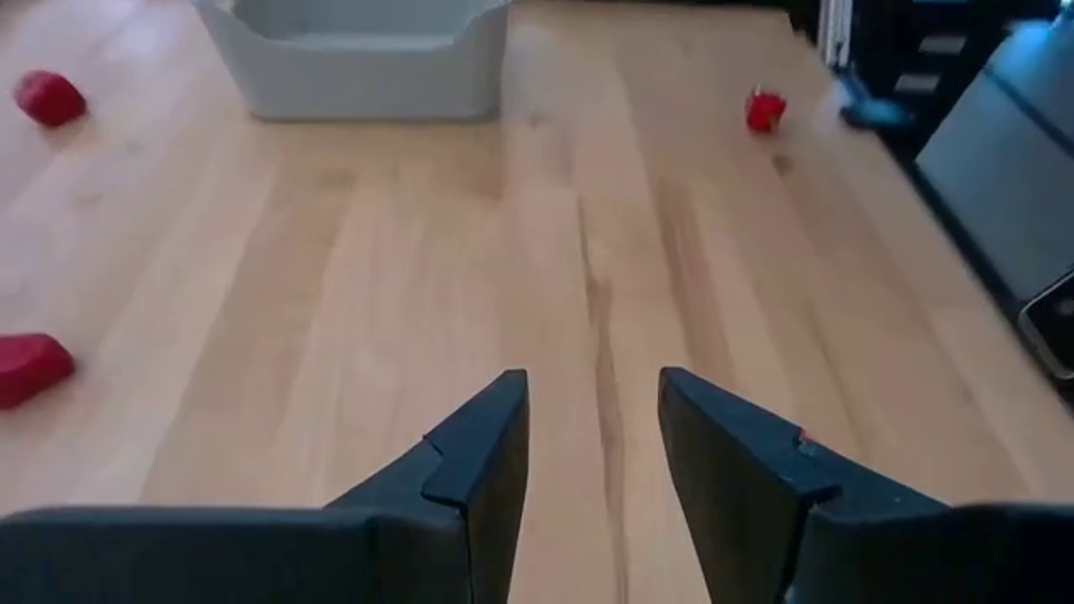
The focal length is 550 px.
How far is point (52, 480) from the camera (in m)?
0.212
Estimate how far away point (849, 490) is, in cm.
6.0
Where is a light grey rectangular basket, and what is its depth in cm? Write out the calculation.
Position in the image: (329, 59)
Endpoints: (224, 60), (500, 60)
Size in pixels = 500 - 224 = 276 px
Actual size ~ 17.2 cm
Depth = focal length * actual size / size in pixels = 550 * 17.2 / 276 = 34.3 cm
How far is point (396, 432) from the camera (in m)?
0.234
